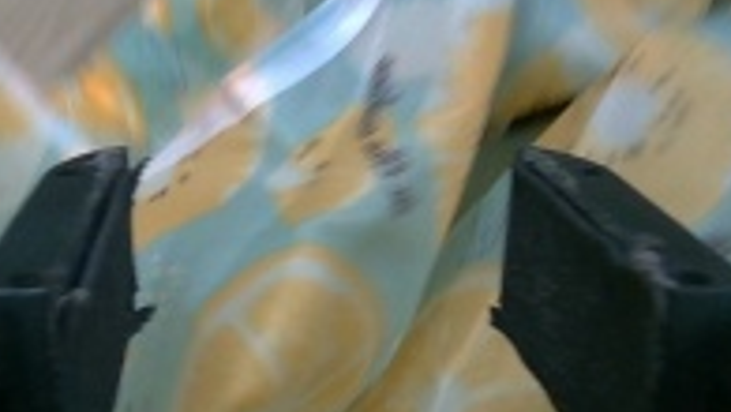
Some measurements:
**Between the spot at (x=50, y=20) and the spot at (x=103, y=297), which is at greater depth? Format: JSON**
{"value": "spot at (x=50, y=20)"}

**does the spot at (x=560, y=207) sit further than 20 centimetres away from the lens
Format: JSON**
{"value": false}

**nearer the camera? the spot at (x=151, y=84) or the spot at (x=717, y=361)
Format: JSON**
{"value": "spot at (x=717, y=361)"}

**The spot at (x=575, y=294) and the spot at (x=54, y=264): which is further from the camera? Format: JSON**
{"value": "spot at (x=575, y=294)"}

